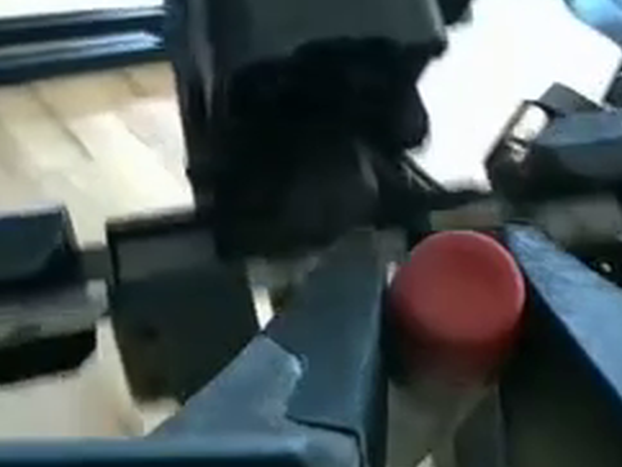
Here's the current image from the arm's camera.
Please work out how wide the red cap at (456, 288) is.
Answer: 1.3 centimetres
